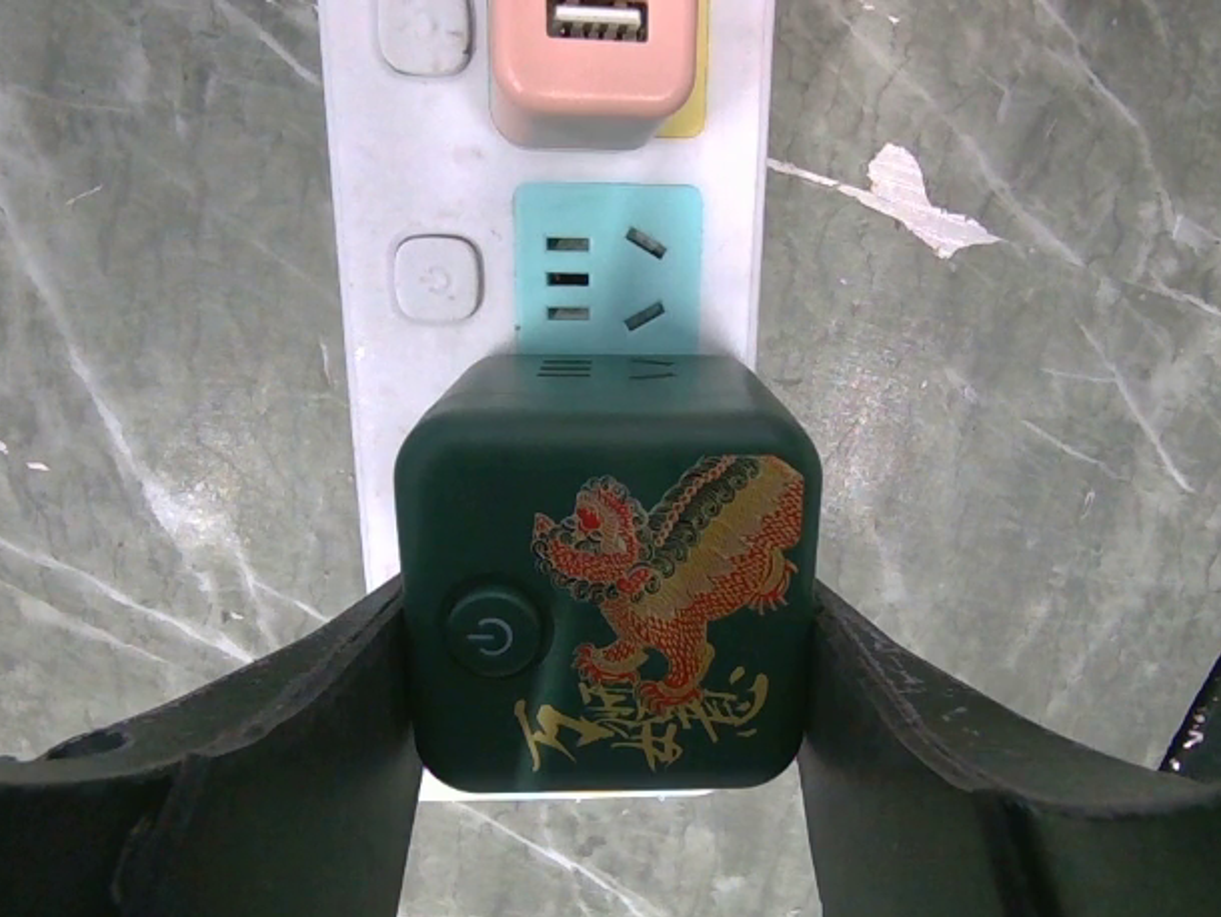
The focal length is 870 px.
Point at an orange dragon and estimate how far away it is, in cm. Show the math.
Location: (683, 561)
Endpoints: (664, 494), (702, 691)
Span in the image = sqrt((702 - 664)^2 + (691 - 494)^2) = 201 px
Physical span ≈ 2.8 cm
Distance = focal length * physical span / span in the image = 870 * 2.8 / 201 = 12.1 cm
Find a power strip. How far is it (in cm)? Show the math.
Location: (435, 175)
Endpoints: (343, 294), (757, 294)
Span in the image = 757 - 343 = 414 px
Physical span ≈ 7.6 cm
Distance = focal length * physical span / span in the image = 870 * 7.6 / 414 = 16.0 cm
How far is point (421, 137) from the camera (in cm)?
15.0
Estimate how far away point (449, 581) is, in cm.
11.3
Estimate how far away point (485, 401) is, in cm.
11.6
